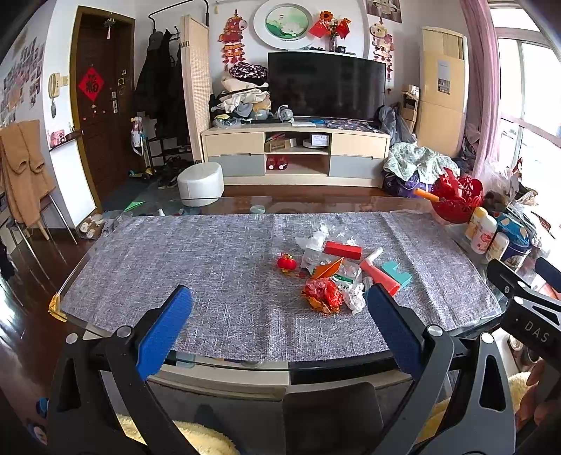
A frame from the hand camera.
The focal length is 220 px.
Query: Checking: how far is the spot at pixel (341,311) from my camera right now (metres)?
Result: The depth of the spot at pixel (341,311) is 0.331 m.
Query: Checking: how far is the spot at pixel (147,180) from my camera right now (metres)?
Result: The depth of the spot at pixel (147,180) is 1.916 m.
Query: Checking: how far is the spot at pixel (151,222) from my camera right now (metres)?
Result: The depth of the spot at pixel (151,222) is 0.564 m.
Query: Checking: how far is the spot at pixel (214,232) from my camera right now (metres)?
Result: The depth of the spot at pixel (214,232) is 0.521 m.
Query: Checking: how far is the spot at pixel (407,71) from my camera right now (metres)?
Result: The depth of the spot at pixel (407,71) is 1.496 m.
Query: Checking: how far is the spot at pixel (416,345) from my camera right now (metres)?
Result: The depth of the spot at pixel (416,345) is 0.057 m.
